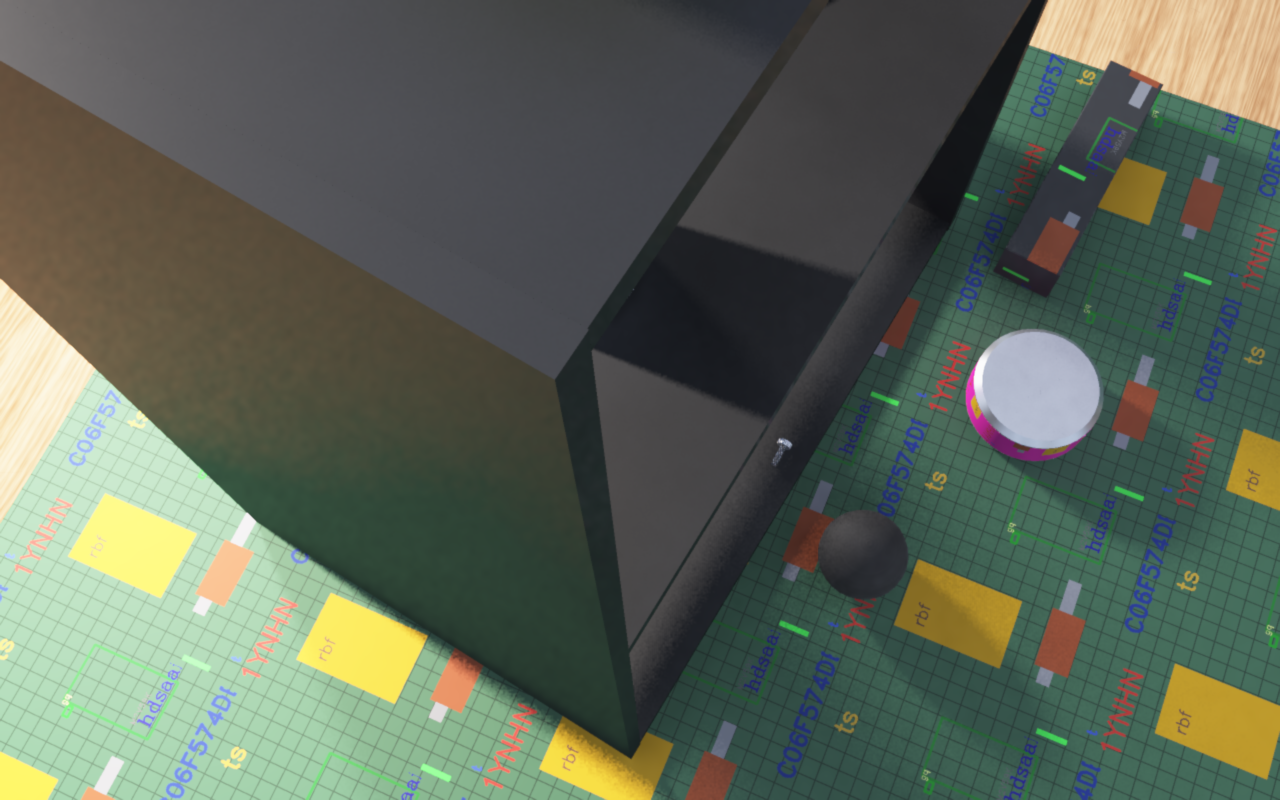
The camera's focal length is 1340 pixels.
Please report the distance between the lens and the ball at (863, 554). Report lengths in m. Number only.

0.824

how far away is the can at (1034, 395) from the camera in this shot
Report lengths in m. Number only.

0.882

If I'm looking through this camera, how far away is the box at (1078, 179)? Report lengths in m. Number only.

0.936

please estimate depth for pixel (676, 611)
Report lengths in m. Number only.

0.859

